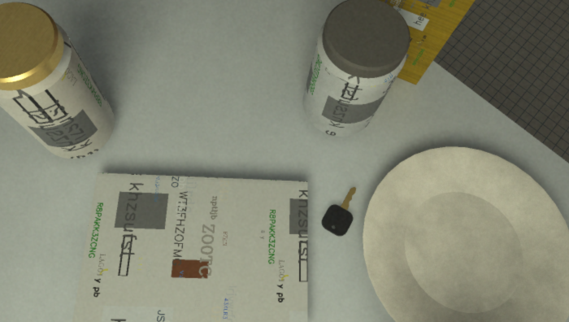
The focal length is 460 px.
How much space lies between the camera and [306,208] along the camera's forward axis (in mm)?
428

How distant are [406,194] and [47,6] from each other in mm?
433

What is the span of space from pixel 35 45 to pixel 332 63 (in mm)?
219

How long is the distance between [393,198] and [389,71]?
5.19 inches

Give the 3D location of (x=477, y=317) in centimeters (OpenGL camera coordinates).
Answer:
(17.3, -14.0, -41.7)

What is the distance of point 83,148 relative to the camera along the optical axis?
1.385ft

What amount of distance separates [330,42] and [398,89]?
165 millimetres

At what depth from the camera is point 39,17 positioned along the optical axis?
0.33 m

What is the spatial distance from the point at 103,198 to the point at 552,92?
1.35 m

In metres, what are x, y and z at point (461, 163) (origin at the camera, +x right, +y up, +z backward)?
(0.175, -0.003, -0.459)

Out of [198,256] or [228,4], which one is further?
[228,4]

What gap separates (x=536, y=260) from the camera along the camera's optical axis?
1.432ft

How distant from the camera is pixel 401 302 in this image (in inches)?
16.05

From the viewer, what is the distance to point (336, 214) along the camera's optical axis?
0.44 meters

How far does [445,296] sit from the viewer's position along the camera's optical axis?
42.2 centimetres

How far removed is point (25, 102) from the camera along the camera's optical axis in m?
0.33

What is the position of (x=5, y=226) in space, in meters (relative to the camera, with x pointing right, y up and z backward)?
(-0.256, -0.060, -0.416)

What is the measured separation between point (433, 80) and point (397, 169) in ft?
0.41

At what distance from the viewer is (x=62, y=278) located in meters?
0.40
